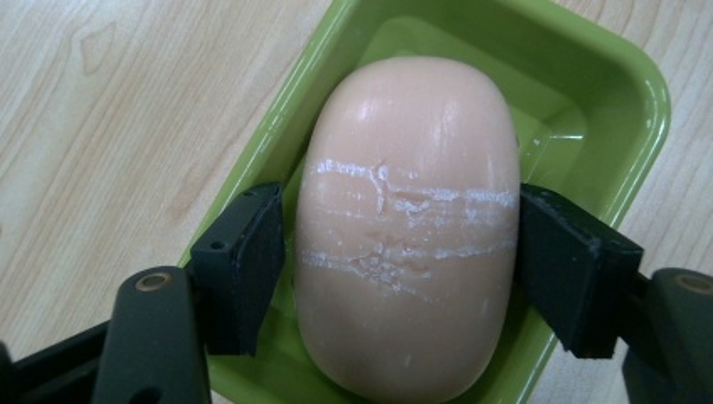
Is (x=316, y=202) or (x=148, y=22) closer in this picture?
(x=316, y=202)

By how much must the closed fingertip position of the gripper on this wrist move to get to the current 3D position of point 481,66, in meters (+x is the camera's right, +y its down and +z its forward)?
(0.030, -0.045, 0.004)

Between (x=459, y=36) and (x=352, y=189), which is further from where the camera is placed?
(x=459, y=36)

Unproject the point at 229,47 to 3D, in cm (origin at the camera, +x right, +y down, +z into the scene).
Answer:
(-4.7, -5.7, 13.4)

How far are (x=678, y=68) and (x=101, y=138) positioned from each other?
20.9 cm

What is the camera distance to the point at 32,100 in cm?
13.5

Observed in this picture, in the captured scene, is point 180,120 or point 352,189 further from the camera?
point 180,120

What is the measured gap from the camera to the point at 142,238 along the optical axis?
0.131 meters

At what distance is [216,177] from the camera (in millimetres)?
131

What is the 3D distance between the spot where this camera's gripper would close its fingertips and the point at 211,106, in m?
0.076

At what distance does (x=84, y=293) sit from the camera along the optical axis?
13.1cm

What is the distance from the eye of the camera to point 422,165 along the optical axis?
71mm

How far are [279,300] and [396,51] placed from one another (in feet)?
0.282

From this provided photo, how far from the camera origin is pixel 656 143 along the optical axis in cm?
9.1

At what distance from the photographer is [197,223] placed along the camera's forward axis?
0.131 meters

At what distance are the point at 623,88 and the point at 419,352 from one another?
0.285 ft

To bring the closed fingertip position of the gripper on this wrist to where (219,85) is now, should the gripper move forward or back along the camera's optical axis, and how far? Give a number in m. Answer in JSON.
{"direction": "forward", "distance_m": 0.022}

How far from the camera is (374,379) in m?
0.078

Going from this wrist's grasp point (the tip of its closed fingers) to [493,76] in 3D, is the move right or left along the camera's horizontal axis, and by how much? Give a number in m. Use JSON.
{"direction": "right", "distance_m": 0.034}

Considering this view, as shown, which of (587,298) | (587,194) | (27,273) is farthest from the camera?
(27,273)

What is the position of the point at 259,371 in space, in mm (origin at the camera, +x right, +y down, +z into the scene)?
(-26, 46, 99)

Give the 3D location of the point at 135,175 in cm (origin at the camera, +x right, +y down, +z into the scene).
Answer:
(-8.1, -1.0, 13.3)

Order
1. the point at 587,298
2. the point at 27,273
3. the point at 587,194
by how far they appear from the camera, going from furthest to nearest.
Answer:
the point at 27,273 > the point at 587,194 > the point at 587,298

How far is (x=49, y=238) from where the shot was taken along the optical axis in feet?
0.436

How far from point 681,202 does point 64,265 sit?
0.722 ft

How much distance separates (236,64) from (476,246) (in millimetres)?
109

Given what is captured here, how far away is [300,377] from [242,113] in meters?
0.091
